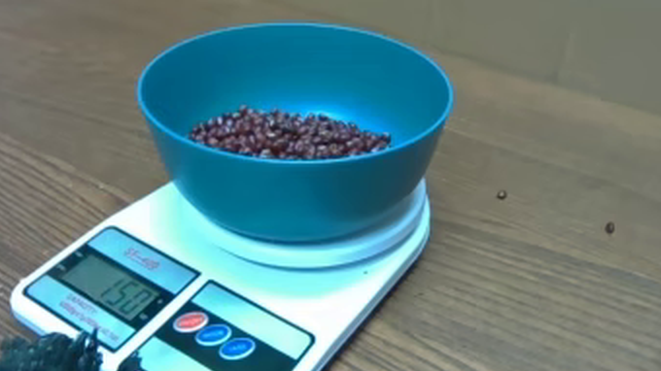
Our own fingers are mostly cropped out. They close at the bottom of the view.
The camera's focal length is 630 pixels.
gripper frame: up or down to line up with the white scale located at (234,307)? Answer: It's down.
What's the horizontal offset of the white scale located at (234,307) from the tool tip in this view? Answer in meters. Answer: It comes to 0.086 m left.
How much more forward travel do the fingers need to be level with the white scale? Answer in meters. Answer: Around 0.173 m forward.
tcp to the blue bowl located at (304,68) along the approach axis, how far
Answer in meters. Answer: Approx. 0.331 m.
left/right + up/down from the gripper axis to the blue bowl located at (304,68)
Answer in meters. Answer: It's 0.072 m left and 0.063 m down in the gripper's frame.
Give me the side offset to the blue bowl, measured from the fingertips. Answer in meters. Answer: My estimate is 0.072 m left.
